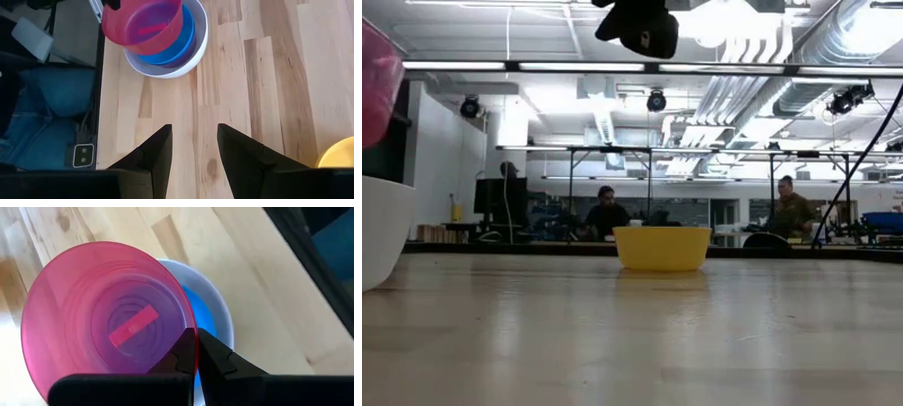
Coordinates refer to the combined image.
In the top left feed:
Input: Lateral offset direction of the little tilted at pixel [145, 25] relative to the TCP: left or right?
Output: Hmm, left.
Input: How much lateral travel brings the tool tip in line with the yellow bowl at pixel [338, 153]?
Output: Probably 204mm right.
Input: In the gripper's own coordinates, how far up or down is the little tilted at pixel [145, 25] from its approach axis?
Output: I'd say 67mm up.
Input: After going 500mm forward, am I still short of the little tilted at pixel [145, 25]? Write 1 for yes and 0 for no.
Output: 0
